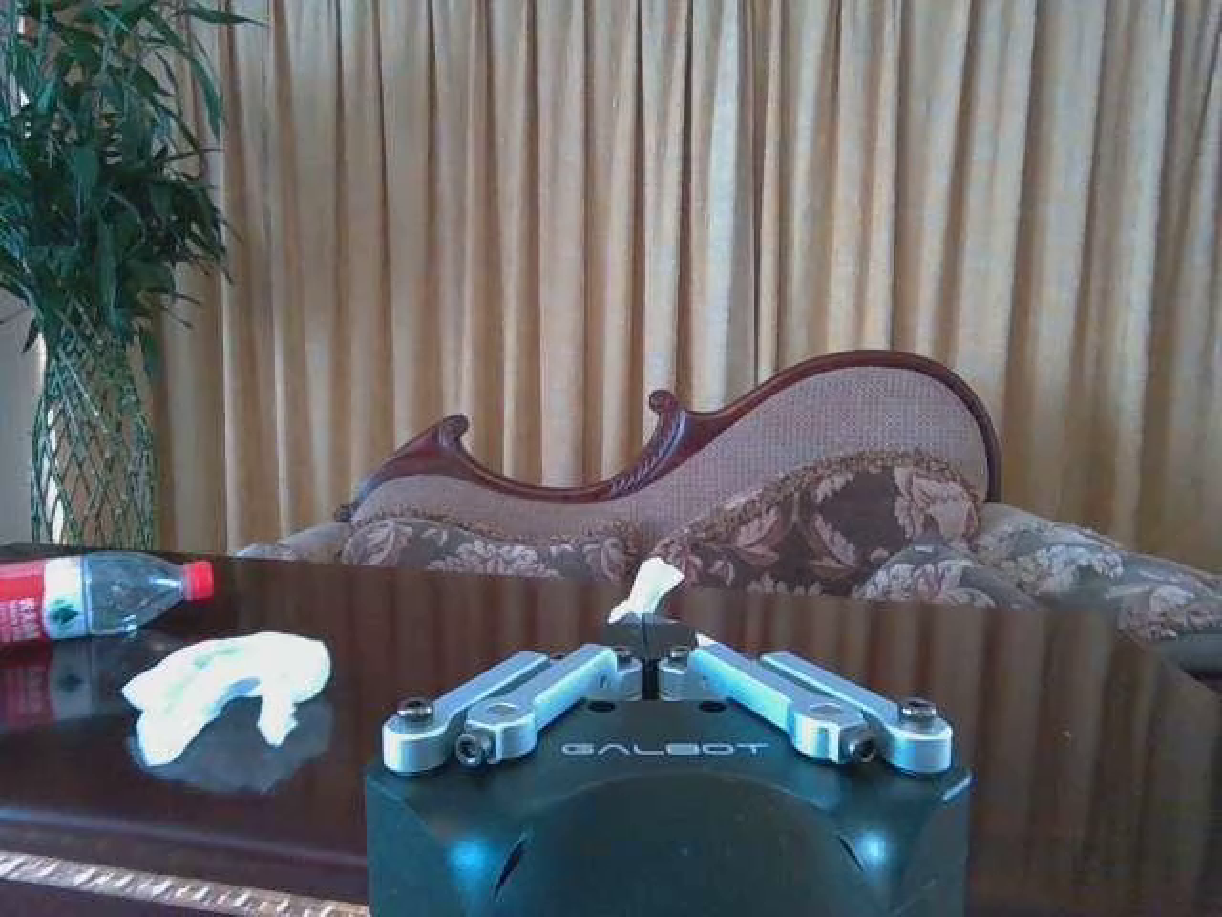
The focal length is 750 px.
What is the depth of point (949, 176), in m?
2.208
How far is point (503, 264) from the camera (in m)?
2.456
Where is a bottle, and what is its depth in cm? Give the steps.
Pixel: (104, 593)
Opposite edges: (101, 552), (109, 632)
Span in pixels = √((109 - 101)² + (632 - 552)²) = 80 px
Actual span ≈ 6.3 cm
Depth = focal length · actual span / span in pixels = 750 · 6.3 / 80 = 59.1 cm
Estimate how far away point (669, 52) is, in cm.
227.4
